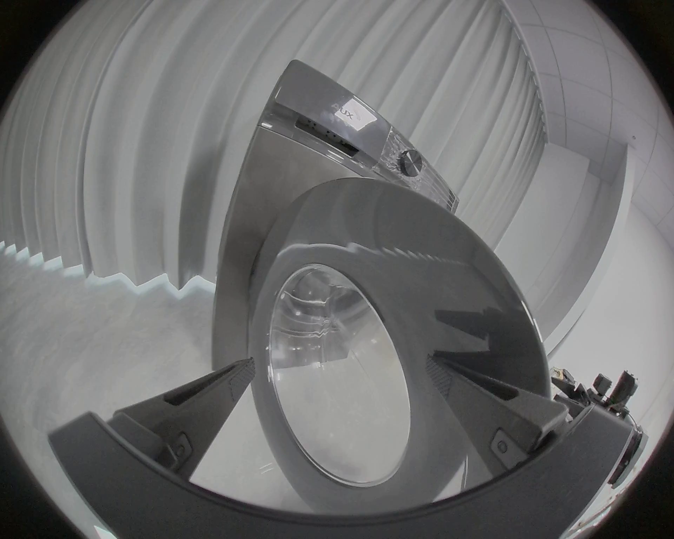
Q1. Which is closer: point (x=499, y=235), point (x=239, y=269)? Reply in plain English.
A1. Point (x=239, y=269).

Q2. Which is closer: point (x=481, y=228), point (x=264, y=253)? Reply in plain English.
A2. Point (x=264, y=253).

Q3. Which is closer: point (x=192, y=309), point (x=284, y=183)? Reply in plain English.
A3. Point (x=284, y=183).

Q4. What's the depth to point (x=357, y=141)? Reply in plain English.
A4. About 28 cm.

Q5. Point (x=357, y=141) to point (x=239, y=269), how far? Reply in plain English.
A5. Estimated: 33 cm.

